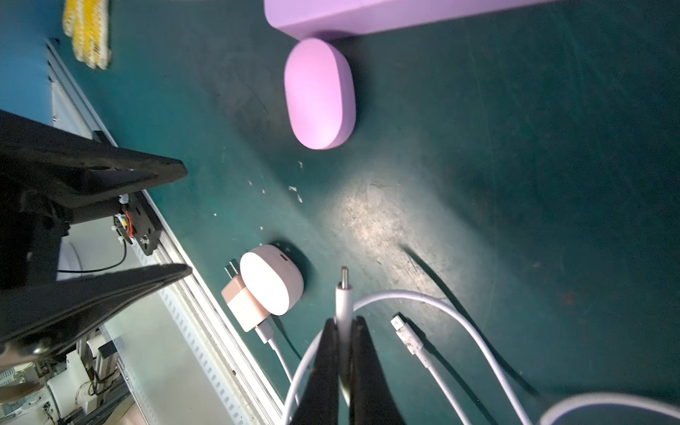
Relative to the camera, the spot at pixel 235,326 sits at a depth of 28.9 cm.
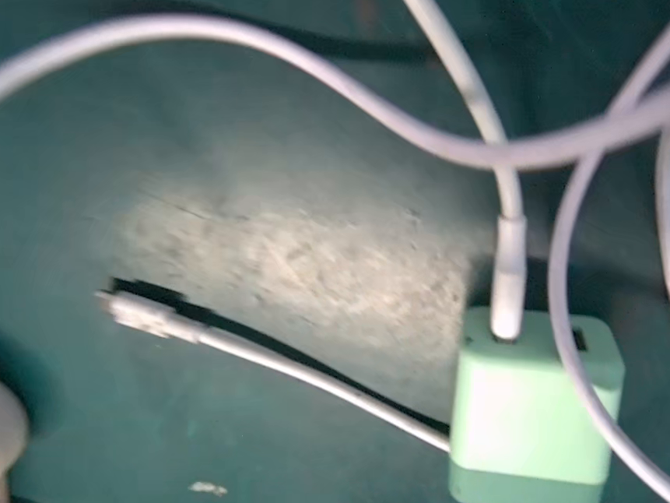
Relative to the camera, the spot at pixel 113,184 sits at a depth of 16.1 cm.
